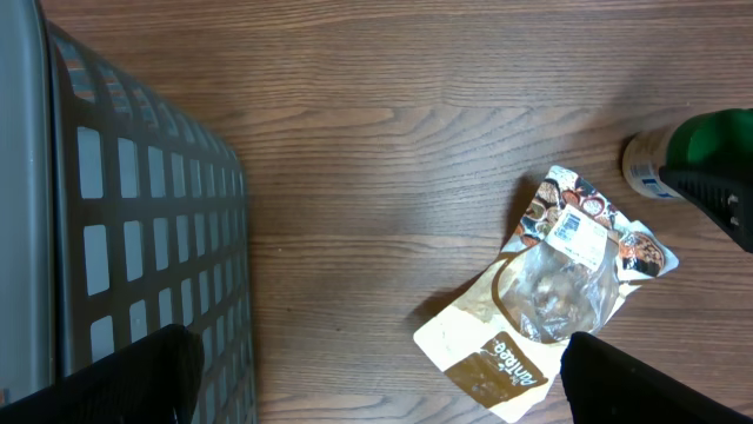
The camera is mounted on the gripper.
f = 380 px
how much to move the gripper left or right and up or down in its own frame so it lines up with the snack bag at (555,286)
16.0 centimetres right, then 13.7 centimetres down

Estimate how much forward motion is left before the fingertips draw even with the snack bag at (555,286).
20.7 centimetres

